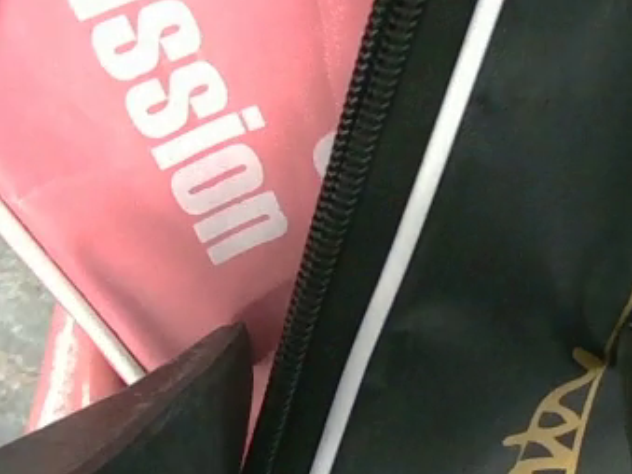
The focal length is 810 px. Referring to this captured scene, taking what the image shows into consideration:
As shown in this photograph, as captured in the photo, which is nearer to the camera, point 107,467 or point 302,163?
point 107,467

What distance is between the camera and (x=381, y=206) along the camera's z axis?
0.112 m

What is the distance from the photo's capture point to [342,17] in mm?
121

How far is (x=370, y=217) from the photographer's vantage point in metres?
0.113

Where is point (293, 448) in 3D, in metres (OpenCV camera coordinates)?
(-0.003, 0.034, 0.129)

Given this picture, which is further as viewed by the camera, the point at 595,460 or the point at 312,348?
the point at 595,460

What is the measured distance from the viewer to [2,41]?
4.56 inches

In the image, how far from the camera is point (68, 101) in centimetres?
12.1

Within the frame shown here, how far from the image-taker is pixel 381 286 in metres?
0.117

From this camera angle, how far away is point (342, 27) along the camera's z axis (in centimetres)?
12.1

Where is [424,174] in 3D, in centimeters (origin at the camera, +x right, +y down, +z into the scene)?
(1.5, -0.9, 11.0)

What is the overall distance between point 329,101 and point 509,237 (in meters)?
0.035

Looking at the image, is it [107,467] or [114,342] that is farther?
[114,342]

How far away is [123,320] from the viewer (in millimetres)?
137

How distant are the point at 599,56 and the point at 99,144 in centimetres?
7.3

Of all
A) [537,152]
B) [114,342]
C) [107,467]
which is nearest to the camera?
[107,467]

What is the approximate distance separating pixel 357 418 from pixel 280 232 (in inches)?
1.29

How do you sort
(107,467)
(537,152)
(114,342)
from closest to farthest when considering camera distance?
1. (107,467)
2. (537,152)
3. (114,342)

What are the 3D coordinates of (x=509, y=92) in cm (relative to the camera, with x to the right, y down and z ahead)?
(2.7, -2.0, 10.8)

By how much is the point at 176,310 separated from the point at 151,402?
32 millimetres

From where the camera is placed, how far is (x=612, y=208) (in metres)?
0.121

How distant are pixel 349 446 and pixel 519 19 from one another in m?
0.072

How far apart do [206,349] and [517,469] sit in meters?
0.062
